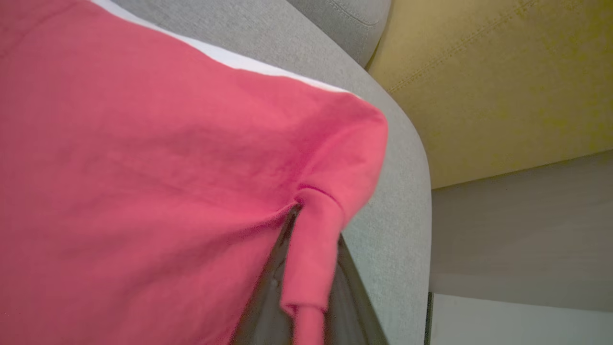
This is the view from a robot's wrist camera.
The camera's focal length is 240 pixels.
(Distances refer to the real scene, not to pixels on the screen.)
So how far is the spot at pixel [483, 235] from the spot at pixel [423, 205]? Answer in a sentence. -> distance from the spot at pixel [483, 235] to the spot at pixel [423, 205] is roughly 255 mm
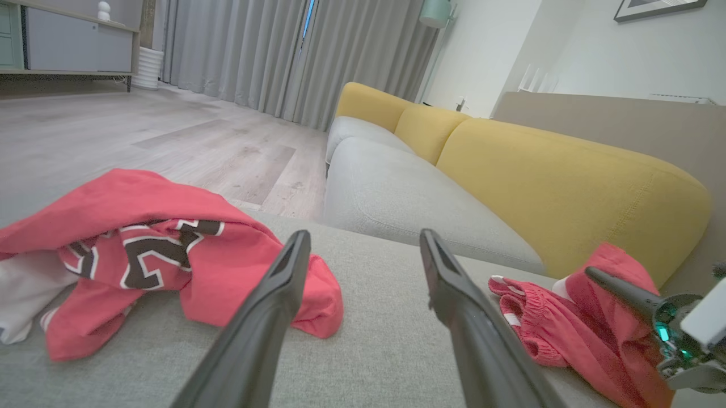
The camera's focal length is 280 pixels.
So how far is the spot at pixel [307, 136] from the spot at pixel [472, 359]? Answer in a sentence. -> distance from the spot at pixel [307, 136] to the spot at pixel [472, 359] is roughly 2976 mm
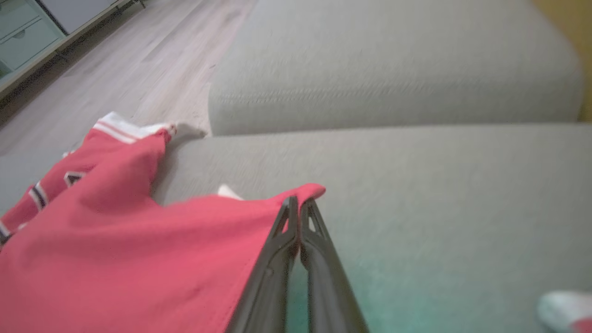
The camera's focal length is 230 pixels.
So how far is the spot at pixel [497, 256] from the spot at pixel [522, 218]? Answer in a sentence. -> distance from the spot at pixel [497, 256] to the spot at pixel [522, 218] is roughly 35 mm
